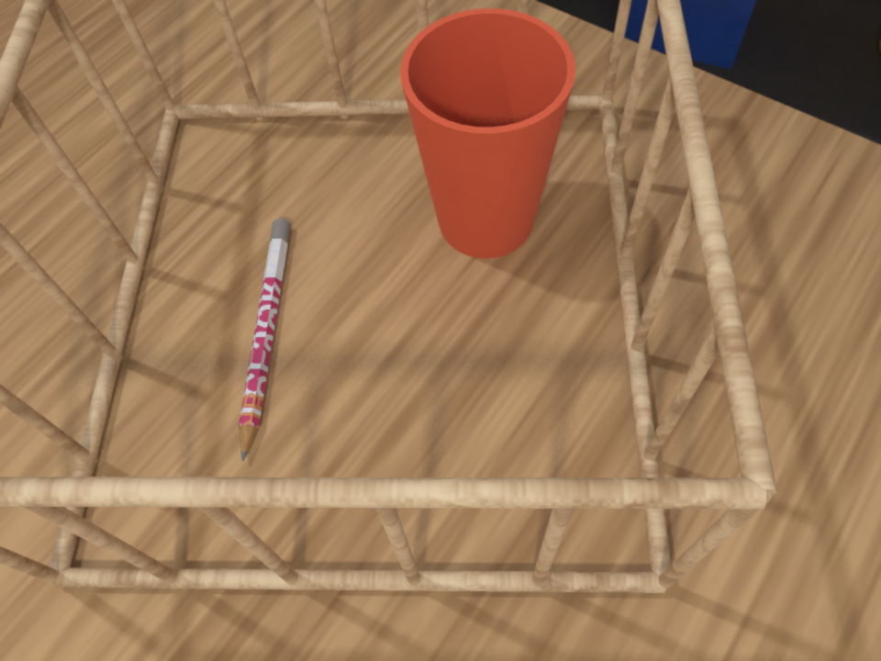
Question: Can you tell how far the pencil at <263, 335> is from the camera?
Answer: About 339mm.

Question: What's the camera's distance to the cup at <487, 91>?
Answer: About 336mm.

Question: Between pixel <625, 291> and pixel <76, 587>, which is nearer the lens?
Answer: Pixel <76, 587>.

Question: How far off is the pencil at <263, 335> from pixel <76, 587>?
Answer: About 123mm.

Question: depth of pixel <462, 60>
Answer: About 321mm.

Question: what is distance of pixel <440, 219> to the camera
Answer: About 354mm.

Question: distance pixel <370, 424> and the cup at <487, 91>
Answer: About 154mm.

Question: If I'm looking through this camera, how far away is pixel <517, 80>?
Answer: About 327mm.

